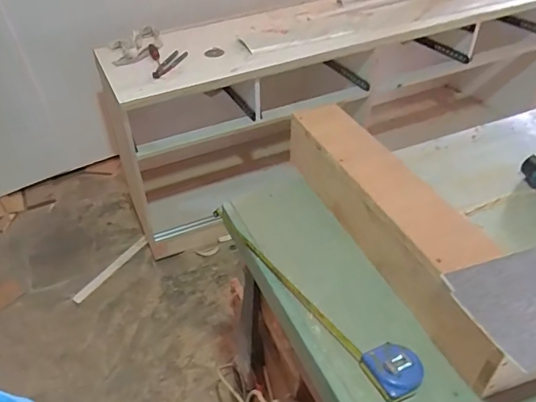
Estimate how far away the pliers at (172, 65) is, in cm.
171.1
